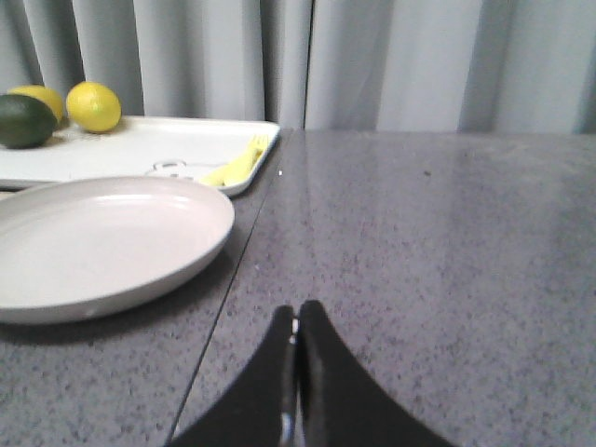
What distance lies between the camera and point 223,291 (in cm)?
29.9

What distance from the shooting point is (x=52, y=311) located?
0.779ft

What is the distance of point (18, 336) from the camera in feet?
0.849

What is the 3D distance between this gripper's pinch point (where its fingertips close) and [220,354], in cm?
14.1

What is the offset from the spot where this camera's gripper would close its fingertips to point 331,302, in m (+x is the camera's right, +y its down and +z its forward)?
(0.020, 0.024, 0.170)

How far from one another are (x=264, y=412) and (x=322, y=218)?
1.105 feet

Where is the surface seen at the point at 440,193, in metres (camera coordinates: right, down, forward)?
(0.146, -0.020, 0.460)

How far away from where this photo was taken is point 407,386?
0.735 feet

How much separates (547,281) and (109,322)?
28.0 cm

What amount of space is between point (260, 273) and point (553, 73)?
564 millimetres

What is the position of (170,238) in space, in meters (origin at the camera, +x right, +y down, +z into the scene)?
(-0.097, 0.020, 0.357)

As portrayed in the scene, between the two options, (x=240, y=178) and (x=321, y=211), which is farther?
(x=240, y=178)

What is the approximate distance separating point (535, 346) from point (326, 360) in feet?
0.698

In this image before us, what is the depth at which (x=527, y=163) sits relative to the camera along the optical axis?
21.45 inches

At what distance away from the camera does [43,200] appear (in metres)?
0.389

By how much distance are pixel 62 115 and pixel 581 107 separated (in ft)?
2.434

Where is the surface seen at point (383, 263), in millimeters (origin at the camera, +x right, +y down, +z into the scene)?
(64, 36, 331)

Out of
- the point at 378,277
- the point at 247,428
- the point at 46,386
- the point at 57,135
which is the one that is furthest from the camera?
the point at 57,135

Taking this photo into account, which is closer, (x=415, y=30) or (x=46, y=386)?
(x=46, y=386)

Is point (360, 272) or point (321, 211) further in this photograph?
point (321, 211)

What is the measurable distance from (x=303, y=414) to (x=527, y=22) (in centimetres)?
70.3

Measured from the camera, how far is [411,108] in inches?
27.32

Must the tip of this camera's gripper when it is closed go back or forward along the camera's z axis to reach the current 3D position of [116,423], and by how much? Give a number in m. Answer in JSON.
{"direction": "forward", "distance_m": 0.087}

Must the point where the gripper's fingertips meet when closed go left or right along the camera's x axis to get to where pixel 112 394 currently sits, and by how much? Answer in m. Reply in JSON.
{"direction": "left", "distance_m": 0.089}

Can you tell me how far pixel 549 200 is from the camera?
44.3cm

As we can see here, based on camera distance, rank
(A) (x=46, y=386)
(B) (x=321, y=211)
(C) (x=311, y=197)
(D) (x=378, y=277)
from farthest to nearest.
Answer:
(C) (x=311, y=197) > (B) (x=321, y=211) > (D) (x=378, y=277) > (A) (x=46, y=386)

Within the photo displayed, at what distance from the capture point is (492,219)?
1.316ft
